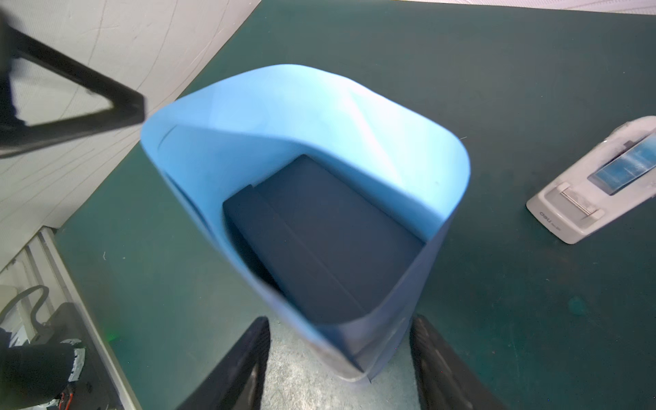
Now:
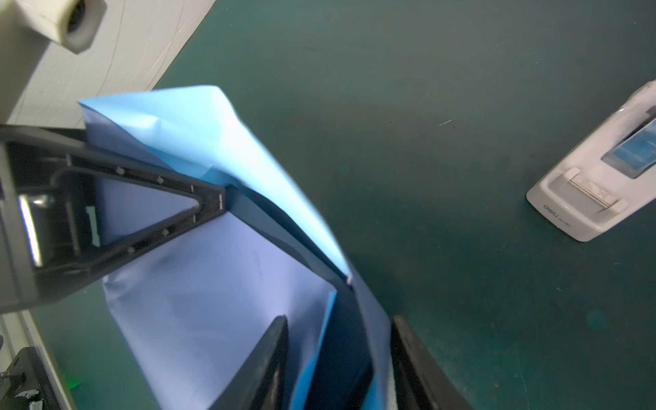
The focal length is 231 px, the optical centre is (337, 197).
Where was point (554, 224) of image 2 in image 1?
[547, 228]
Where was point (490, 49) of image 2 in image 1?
[503, 80]
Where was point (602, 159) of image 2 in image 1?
[587, 178]
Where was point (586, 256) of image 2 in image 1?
[571, 255]
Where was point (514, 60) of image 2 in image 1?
[523, 92]
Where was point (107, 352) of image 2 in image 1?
[146, 310]
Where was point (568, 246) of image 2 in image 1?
[557, 247]
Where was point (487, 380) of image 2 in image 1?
[485, 347]
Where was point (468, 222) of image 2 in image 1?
[477, 221]
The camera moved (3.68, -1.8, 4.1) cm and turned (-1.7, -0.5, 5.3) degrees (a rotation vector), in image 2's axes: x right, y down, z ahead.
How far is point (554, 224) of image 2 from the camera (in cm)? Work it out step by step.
Same point in image 1: (547, 228)
Lens distortion: small
With the camera's turn undone = (547, 228) rotated by (1.7, 0.5, -5.3) degrees = (552, 202)
Shift in y = 202 − 224 = -22 px
Pixels from centre = 202 − 197 = 5 px
Depth = (focal length × move down − pixels from centre × move ahead) ÷ shift = (231 × (-1.8) − 5 × 4.1) ÷ (-22) = (-415.8 − 20.5) ÷ (-22) = -436.3 ÷ (-22) = 19.8 cm
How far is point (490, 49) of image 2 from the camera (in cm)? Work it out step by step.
Same point in image 1: (503, 80)
Lens distortion: small, but non-square pixels can throw off triangulation
Depth by eye ≈ 26.9 cm
